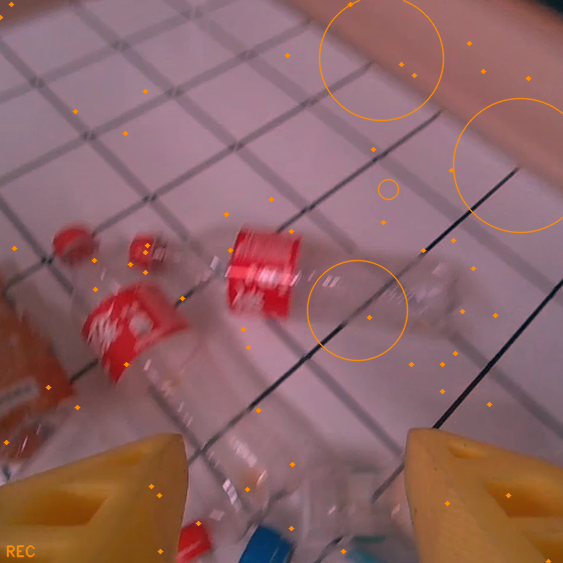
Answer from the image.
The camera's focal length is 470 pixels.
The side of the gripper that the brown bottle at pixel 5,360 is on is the left.
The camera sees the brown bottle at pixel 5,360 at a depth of 27.6 centimeters.
